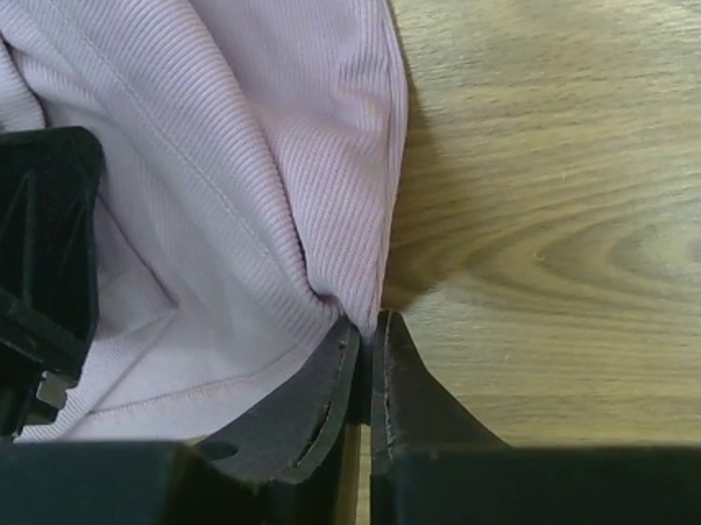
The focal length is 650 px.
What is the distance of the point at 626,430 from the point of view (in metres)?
0.19

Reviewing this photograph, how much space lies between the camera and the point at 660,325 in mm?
176

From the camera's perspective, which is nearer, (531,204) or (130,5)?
(130,5)

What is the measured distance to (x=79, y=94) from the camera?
19.8 cm

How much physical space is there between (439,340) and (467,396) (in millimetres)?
20

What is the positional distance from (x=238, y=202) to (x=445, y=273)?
6.4 centimetres

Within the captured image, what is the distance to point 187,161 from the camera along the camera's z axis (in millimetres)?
169

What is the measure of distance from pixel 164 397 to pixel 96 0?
0.14 meters

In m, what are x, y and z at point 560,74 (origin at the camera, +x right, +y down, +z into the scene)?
(0.055, -0.049, 0.164)

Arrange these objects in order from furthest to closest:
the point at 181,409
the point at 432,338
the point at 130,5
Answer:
the point at 181,409 > the point at 432,338 > the point at 130,5

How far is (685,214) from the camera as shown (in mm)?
165

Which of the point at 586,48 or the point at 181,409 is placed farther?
the point at 181,409

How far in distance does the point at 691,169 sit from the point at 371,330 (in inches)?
3.75

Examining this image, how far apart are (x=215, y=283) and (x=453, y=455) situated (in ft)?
0.59

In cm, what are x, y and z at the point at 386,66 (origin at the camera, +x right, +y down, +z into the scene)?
(1.0, -5.3, 17.3)

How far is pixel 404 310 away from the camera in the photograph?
7.84 inches

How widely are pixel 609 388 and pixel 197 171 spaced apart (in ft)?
0.43

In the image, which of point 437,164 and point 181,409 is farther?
point 181,409

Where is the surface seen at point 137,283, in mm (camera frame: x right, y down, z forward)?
(-70, 7, 219)

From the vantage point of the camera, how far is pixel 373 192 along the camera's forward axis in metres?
0.16

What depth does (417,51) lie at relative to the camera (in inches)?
6.84

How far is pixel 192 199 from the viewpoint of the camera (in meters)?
0.18

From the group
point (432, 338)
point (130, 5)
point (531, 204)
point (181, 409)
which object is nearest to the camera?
point (130, 5)
